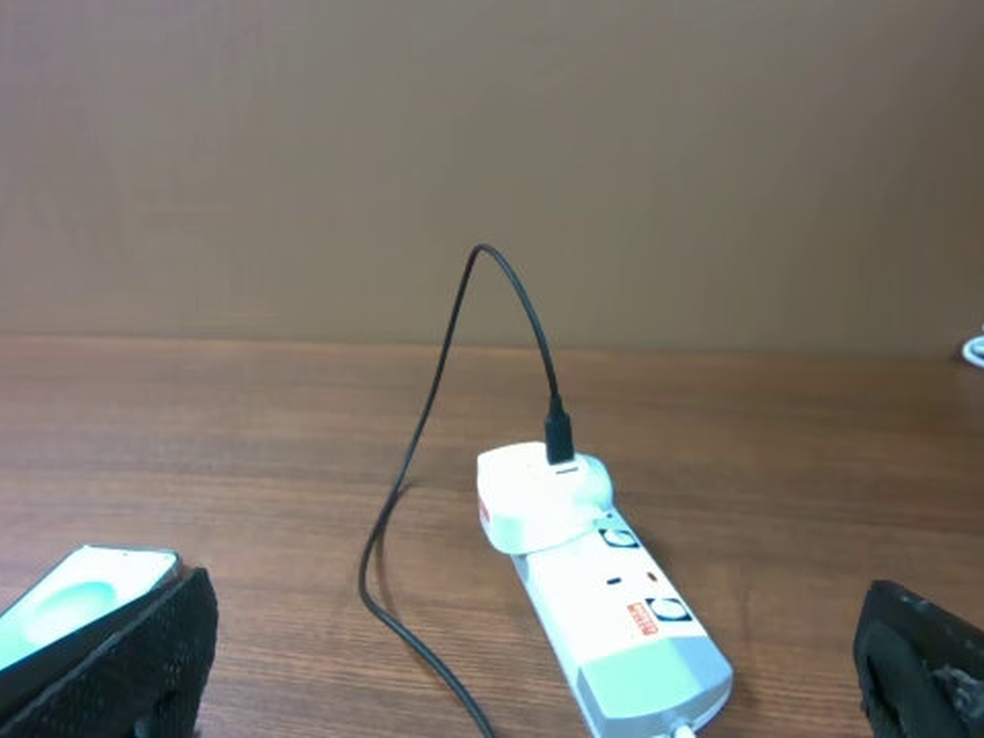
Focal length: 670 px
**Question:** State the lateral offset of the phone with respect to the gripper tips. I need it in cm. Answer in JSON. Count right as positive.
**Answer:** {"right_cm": -23.6}

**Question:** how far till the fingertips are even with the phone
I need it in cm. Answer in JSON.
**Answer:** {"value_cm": 20.4}

